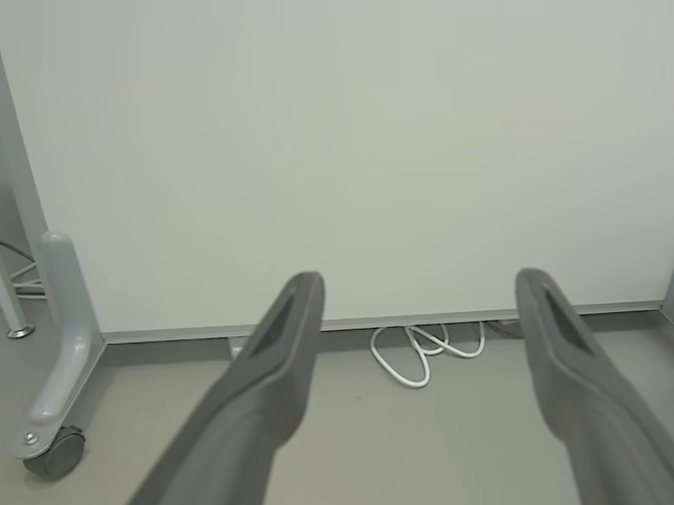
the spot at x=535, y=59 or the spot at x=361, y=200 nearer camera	The spot at x=535, y=59.
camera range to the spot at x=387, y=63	0.629 m.
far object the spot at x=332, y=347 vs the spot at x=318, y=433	The spot at x=332, y=347.
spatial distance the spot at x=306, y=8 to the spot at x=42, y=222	0.441 m.
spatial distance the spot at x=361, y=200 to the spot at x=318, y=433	0.329 m.
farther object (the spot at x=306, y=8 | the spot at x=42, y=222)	The spot at x=42, y=222.
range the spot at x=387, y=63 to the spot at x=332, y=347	0.474 m.
